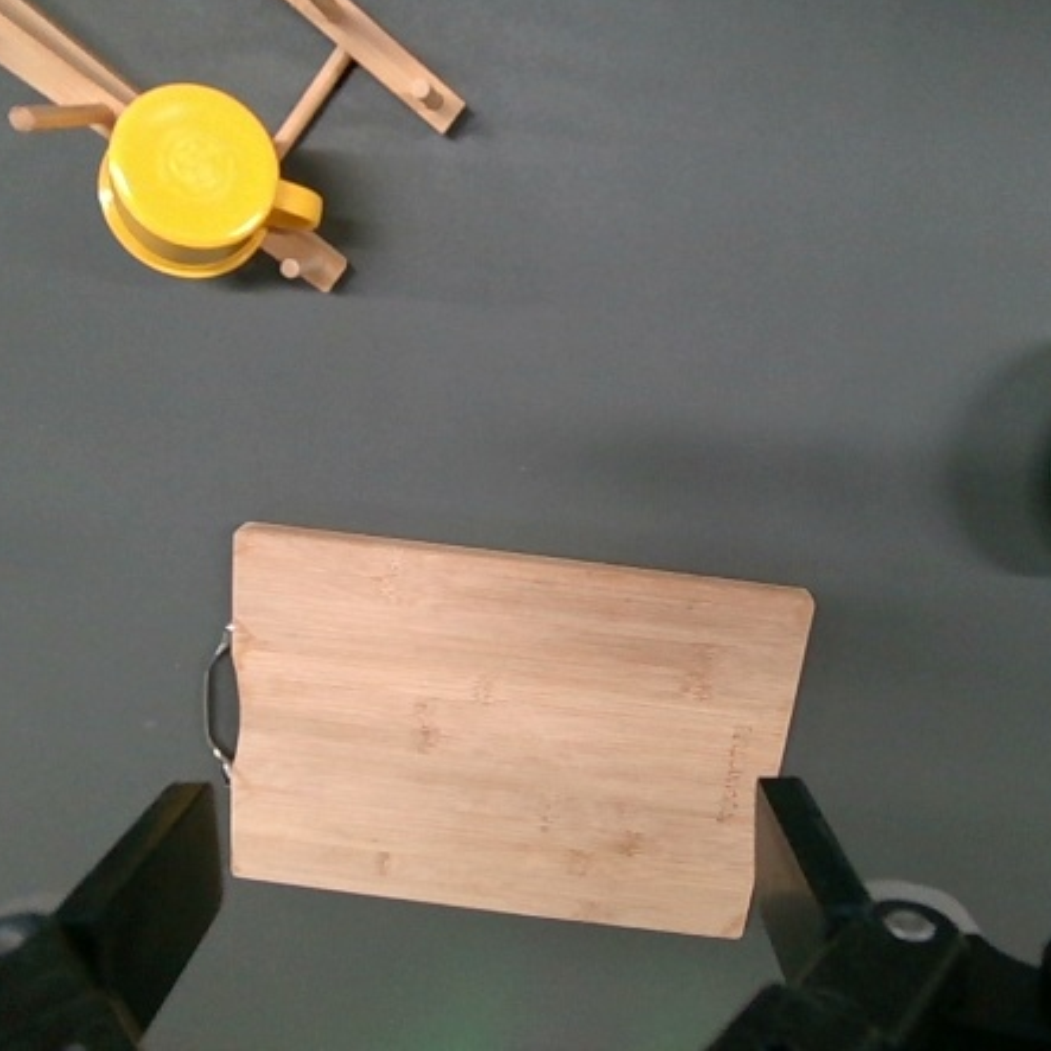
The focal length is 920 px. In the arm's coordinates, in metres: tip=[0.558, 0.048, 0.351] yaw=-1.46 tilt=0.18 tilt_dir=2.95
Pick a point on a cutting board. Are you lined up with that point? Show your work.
Cutting board: pixel (518, 731)
Spot straight below the gripper: (563, 439)
Offset right in the image: about -0.029 m
Offset up in the image: about -0.175 m
Image right, in the arm's axes = (cos(yaw), sin(yaw)) = (cos(-1.46), sin(-1.46)) = (0.111, -0.994)
Image up, in the arm's axes = (-sin(yaw), cos(yaw)) = (0.994, 0.111)
Move = offset right * image right + offset up * image up = -0.029 * (0.111, -0.994) + (-0.175) * (0.994, 0.111) = (-0.177, 0.009) m
Target = tip + move = (0.558, 0.048) + (-0.177, 0.009) = (0.381, 0.057) m
Length of the move = sqrt((-0.177)^2 + 0.009^2) = 0.177 m
Lined up (within 0.02 m)? 0.177 >= 0.02, so no
